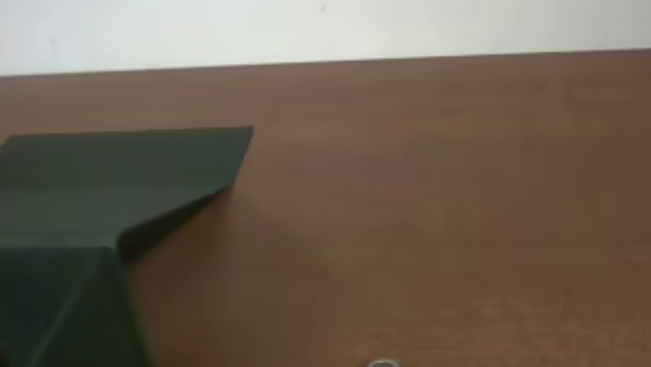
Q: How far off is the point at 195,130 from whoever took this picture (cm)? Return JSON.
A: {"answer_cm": 55.0}
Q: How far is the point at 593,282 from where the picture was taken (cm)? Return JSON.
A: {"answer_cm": 37.3}
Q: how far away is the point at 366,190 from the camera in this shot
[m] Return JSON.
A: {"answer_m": 0.462}
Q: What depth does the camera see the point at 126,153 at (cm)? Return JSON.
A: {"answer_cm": 52.6}
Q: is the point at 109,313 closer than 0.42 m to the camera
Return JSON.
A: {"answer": true}
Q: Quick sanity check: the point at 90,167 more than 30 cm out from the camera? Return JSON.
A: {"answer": true}
